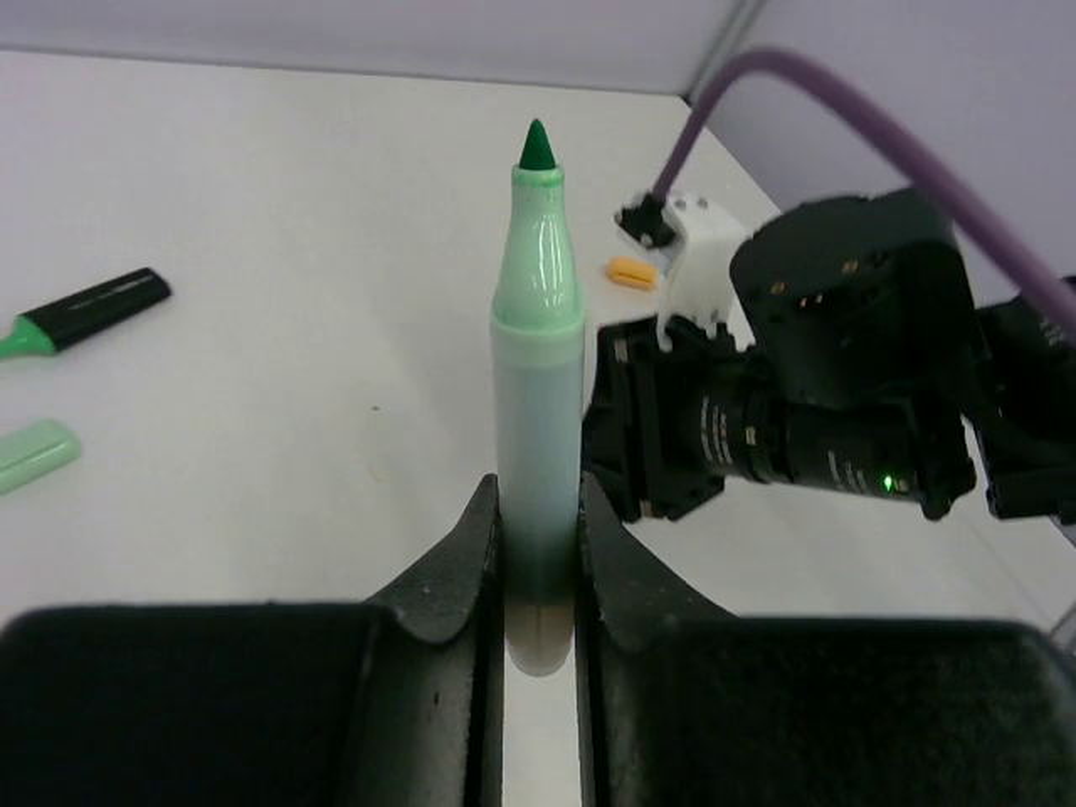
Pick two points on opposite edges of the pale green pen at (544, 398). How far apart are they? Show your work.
Real span ~ 1.4 cm
Opposite edges: (495, 398), (582, 398)
Apparent span = 582 - 495 = 87 px
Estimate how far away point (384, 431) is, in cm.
40.2
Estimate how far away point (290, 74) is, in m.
0.574
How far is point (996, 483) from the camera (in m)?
0.225
